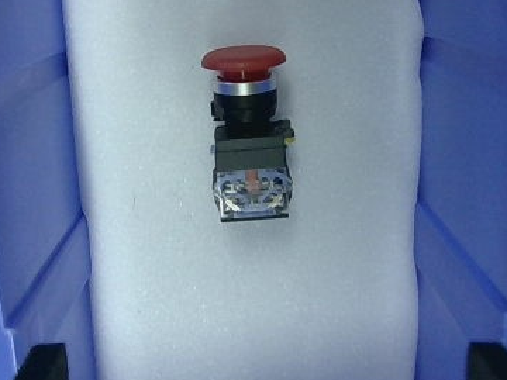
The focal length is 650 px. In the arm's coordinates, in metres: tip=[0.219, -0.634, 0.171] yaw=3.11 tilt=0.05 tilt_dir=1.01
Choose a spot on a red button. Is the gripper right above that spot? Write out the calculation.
Red button: pixel (244, 62)
Spot straight below the gripper: (258, 199)
Error right in the picture ≈ -0.005 m
Error up in the picture ≈ 0.064 m
Picture right, in the arm's axes = (cos(yaw), sin(yaw)) = (cos(3.11), sin(3.11)) = (-1.000, 0.032)
Picture up, in the arm's axes = (-sin(yaw), cos(yaw)) = (-0.032, -1.000)
Move = error right × picture right + error up × picture up = -0.005 × (-1.000, 0.032) + 0.064 × (-0.032, -1.000) = (0.003, -0.064) m
Target = tip + move = (0.219, -0.634) + (0.003, -0.064) = (0.222, -0.698) m
Length of the move = √(0.003² + (-0.064)²) = 0.064 m
Lined up (within 0.02 m)? 0.064 ≥ 0.02, so no
